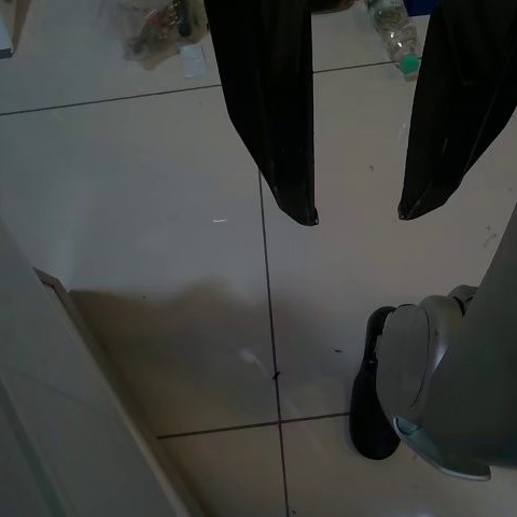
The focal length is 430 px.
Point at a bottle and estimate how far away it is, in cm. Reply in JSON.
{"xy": [394, 26], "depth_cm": 71.1}
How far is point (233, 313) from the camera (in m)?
0.609
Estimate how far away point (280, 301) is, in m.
0.617
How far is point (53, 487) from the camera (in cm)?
16.3
